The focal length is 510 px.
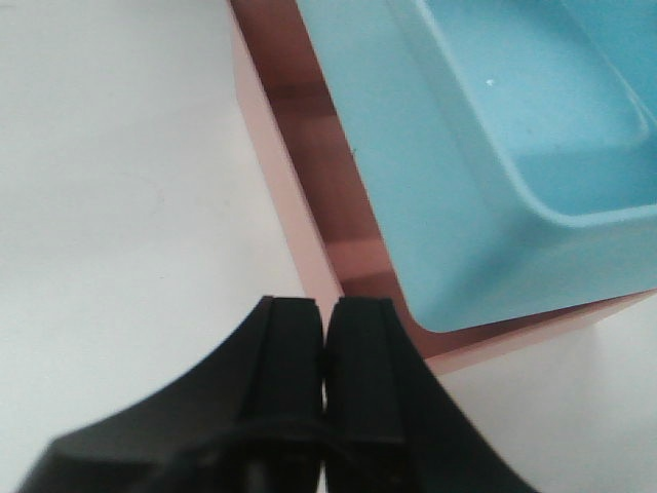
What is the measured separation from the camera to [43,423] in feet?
0.945

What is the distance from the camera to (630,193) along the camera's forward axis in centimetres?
28.9

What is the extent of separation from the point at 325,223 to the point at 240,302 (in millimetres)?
88

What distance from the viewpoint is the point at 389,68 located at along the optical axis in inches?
6.84

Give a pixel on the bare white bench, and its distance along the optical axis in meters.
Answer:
(124, 185), 0.379 meters

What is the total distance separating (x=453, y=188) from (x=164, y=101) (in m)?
0.338

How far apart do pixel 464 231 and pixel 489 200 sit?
0.015 metres

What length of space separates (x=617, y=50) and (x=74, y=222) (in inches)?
14.65

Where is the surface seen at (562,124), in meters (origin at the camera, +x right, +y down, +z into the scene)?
(0.140, -0.057, 0.292)

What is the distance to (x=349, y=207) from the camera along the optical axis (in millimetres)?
389

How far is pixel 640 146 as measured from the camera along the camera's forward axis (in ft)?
1.003

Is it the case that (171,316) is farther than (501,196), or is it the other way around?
(171,316)

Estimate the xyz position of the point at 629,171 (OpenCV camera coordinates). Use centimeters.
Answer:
(18.1, -3.1, 29.5)

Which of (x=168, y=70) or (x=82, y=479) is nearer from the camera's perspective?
(x=82, y=479)

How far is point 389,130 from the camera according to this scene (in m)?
0.183

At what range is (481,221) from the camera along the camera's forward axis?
0.441ft

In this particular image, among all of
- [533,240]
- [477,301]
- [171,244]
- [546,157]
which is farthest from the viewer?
[171,244]

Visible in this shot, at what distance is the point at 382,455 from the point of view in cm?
6.4
